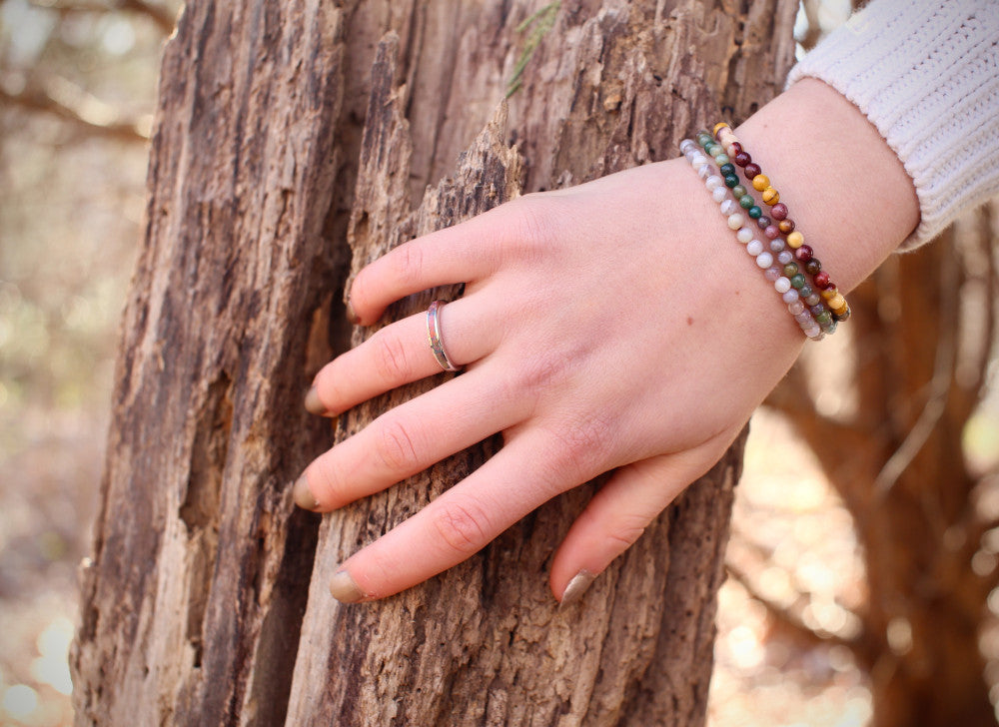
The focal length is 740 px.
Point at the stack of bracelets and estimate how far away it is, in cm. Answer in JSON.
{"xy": [774, 230], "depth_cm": 18.2}
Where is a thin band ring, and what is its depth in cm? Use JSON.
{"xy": [438, 337], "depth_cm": 18.0}
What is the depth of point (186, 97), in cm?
25.3
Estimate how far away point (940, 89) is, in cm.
18.4
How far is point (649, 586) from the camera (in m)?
0.225
